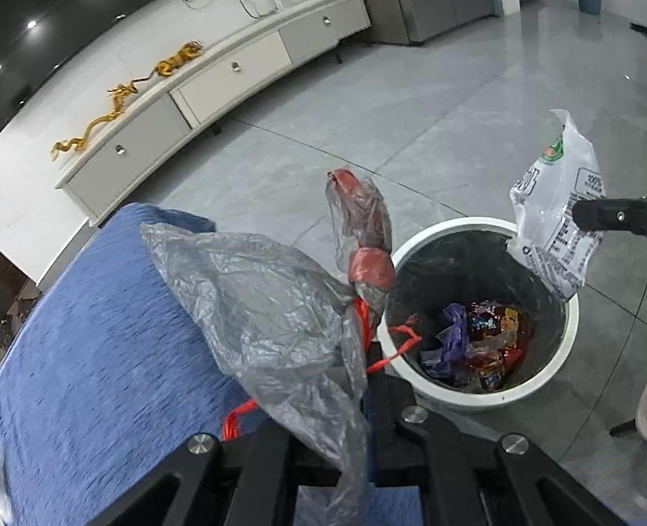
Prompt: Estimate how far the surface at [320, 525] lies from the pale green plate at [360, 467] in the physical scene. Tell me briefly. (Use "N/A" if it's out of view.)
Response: N/A

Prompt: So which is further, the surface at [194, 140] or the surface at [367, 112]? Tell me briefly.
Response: The surface at [194, 140] is farther.

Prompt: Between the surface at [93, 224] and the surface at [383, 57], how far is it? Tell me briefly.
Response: The distance is about 1663 millimeters.

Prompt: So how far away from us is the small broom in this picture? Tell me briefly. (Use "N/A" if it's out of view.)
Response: N/A

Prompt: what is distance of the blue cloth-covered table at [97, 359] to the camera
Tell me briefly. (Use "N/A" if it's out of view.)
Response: Somewhere near 201 millimeters.

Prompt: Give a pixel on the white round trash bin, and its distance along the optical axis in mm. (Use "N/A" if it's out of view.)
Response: [565, 348], 263 millimeters

